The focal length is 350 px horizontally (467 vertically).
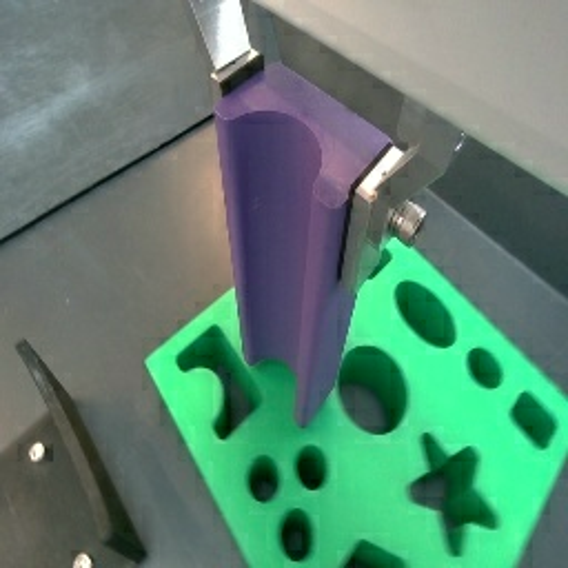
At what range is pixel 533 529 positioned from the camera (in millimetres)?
261

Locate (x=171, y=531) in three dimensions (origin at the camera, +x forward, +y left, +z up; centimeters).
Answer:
(24.9, 7.7, -13.5)

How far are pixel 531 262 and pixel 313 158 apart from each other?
371 millimetres

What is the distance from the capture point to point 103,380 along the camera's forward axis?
30.0 centimetres

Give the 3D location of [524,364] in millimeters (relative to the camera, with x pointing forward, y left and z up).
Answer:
(269, -194, -48)

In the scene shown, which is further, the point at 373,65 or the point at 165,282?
the point at 165,282

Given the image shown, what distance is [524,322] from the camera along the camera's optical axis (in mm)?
350

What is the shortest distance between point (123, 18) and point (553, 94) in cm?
48.2

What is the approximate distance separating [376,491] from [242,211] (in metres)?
0.163

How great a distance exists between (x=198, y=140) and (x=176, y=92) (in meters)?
0.056

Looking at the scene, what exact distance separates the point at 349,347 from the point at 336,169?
177 millimetres

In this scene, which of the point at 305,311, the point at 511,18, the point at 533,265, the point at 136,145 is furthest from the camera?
the point at 136,145

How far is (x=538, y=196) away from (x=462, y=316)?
156 mm

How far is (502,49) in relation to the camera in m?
0.063

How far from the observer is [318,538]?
208 millimetres

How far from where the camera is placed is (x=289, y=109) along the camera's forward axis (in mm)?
122

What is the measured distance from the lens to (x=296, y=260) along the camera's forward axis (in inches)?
6.40

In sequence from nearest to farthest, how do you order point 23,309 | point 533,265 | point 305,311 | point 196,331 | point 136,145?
point 305,311 → point 196,331 → point 23,309 → point 533,265 → point 136,145

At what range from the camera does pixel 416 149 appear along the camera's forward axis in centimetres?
9.2

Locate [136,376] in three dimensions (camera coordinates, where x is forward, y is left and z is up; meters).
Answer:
(0.304, 0.124, -0.061)

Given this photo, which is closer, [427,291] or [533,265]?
[427,291]

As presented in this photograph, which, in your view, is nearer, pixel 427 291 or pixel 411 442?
pixel 411 442

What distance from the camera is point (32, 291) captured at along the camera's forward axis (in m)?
0.339
